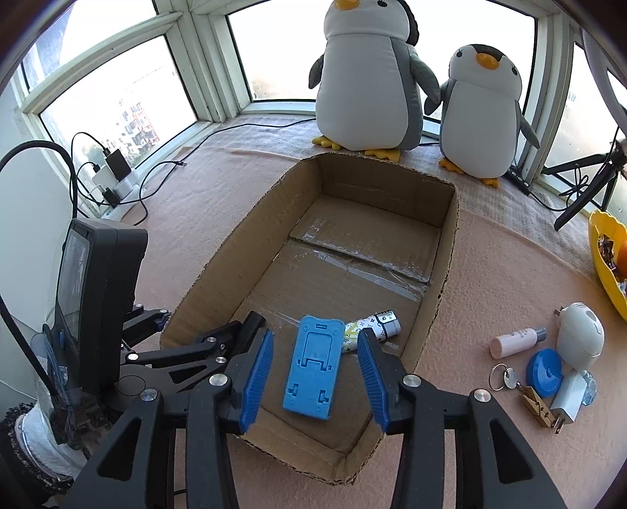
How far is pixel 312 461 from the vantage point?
11.6 centimetres

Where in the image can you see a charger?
(568, 397)

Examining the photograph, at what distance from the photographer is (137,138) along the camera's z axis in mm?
398

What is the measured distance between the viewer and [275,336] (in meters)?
0.206

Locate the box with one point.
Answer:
[447, 250]

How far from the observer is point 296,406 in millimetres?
159

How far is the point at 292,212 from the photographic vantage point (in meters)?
0.260

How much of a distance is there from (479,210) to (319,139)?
0.917 ft

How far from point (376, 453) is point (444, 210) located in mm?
235

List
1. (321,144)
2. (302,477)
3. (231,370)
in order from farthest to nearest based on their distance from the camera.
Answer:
(321,144) > (302,477) > (231,370)

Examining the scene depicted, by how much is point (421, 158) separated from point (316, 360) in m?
0.337

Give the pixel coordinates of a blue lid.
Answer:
(544, 371)

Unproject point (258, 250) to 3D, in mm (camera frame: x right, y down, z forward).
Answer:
(-55, -21, 231)

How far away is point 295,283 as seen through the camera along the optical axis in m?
0.234

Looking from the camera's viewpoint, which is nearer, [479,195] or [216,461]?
[216,461]

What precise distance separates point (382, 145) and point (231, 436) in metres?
0.410

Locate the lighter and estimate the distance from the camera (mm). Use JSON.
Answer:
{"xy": [382, 322], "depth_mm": 187}

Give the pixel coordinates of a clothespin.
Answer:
[537,405]

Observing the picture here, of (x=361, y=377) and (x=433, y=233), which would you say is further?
(x=433, y=233)

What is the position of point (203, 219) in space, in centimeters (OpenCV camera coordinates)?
(-16.0, -7.6, 31.5)

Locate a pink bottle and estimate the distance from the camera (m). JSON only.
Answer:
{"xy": [517, 342], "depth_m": 0.152}

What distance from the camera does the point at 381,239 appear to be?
242mm

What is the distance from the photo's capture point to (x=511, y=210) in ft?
0.829
